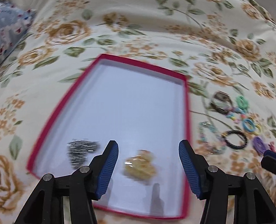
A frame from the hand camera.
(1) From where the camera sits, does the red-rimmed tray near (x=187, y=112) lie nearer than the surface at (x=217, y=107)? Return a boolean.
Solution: true
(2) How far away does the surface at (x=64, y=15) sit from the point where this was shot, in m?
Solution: 0.372
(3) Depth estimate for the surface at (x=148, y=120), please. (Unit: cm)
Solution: 23.6
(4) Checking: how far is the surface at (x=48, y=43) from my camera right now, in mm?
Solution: 382
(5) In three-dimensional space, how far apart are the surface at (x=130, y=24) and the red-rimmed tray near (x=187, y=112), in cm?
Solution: 42.9
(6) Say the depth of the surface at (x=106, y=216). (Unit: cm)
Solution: 12.5
